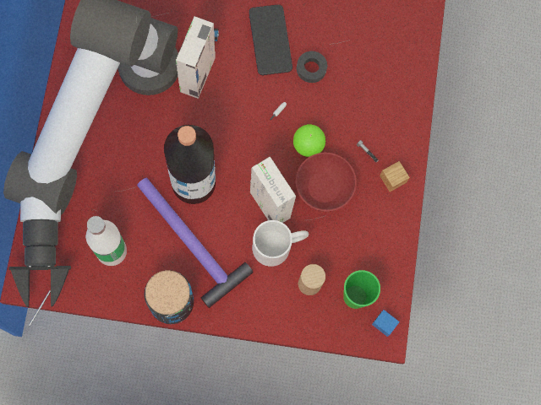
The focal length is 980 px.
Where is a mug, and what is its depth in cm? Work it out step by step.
Location: (274, 242)
Opposite edges: (256, 258), (287, 226)
Size in the image = √((287 - 256)² + (258 - 226)²) = 45 px
Physical size ≈ 8.4 cm
Depth = focal length × physical size / size in the image = 980 × 8.4 / 45 = 182.9 cm
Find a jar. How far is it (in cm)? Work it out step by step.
Location: (169, 297)
Opposite edges: (149, 307), (190, 286)
Size in the image = √((190 - 149)² + (307 - 286)²) = 46 px
Physical size ≈ 8.3 cm
Depth = focal length × physical size / size in the image = 980 × 8.3 / 46 = 176.8 cm
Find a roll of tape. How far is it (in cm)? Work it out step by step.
Location: (316, 59)
Opposite edges: (311, 51), (311, 82)
Size in the image = 82 - 51 = 31 px
Physical size ≈ 6.5 cm
Depth = focal length × physical size / size in the image = 980 × 6.5 / 31 = 205.5 cm
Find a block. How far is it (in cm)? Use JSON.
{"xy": [385, 323], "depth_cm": 187.9}
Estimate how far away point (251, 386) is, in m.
2.500
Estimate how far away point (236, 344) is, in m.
2.525
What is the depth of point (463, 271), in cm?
259.4
